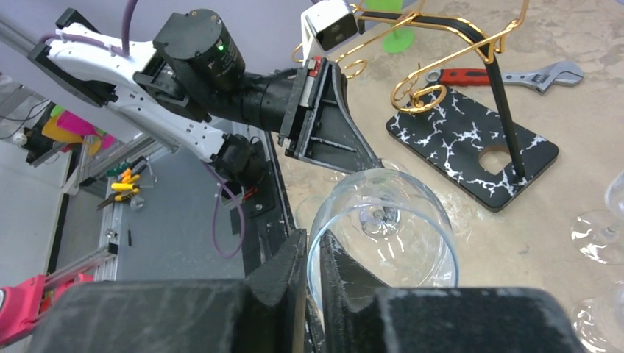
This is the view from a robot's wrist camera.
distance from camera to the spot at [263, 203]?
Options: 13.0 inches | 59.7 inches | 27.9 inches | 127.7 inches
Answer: 27.9 inches
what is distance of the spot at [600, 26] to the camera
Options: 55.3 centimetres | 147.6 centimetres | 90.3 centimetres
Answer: 55.3 centimetres
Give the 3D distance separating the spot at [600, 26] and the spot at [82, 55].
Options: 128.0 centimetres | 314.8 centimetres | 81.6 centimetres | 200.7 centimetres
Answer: 81.6 centimetres
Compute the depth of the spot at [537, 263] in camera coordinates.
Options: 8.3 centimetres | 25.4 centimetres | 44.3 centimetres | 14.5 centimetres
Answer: 44.3 centimetres
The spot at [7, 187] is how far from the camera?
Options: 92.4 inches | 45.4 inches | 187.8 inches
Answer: 92.4 inches
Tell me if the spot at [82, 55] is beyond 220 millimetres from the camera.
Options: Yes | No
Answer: Yes
